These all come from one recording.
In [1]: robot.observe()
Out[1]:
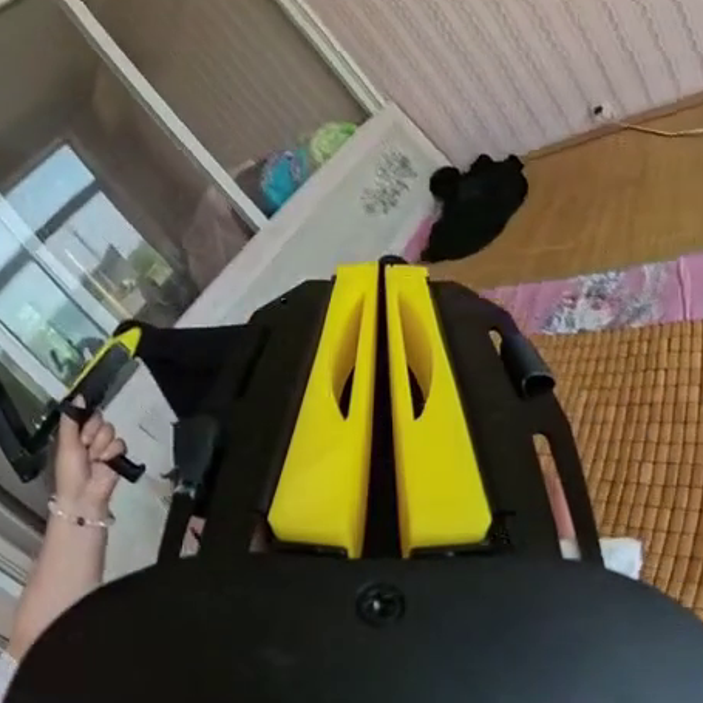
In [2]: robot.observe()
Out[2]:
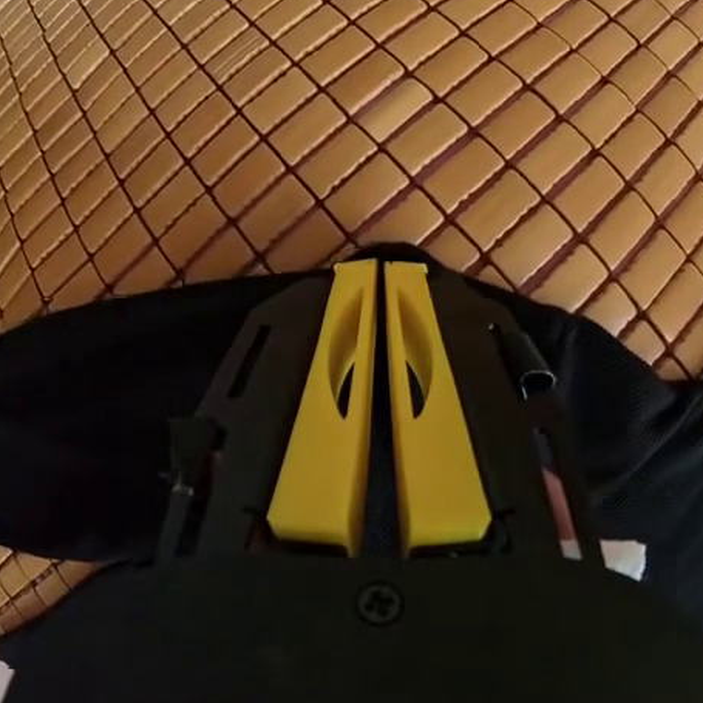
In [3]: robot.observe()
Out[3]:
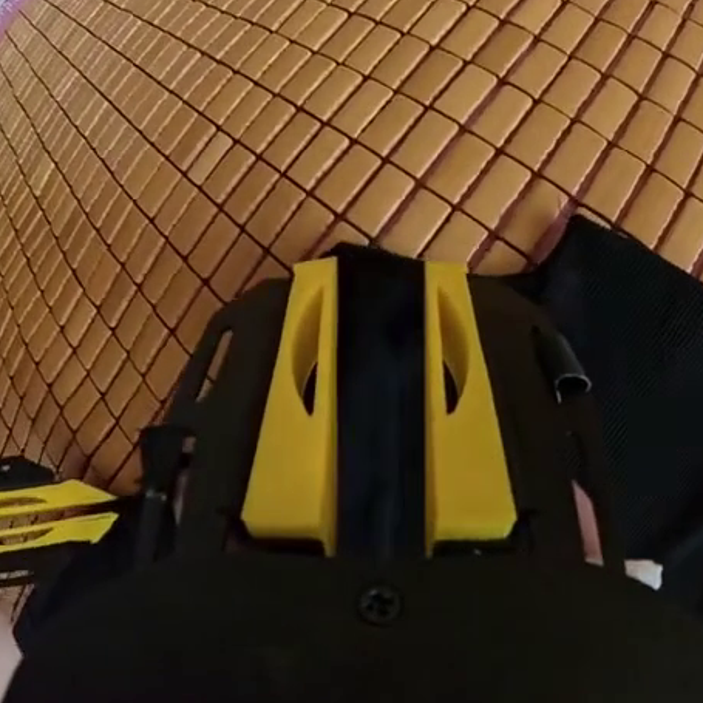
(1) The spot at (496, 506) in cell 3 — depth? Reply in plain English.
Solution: It's 0.06 meters away.
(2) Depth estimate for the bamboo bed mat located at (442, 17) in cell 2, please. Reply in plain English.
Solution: I'd estimate 0.16 meters.
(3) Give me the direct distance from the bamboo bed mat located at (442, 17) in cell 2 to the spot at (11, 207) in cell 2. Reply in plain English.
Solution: I get 0.27 meters.
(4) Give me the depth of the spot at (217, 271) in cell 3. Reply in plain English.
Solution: 0.23 meters, roughly.
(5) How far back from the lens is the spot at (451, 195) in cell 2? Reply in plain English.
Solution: Maybe 0.17 meters.
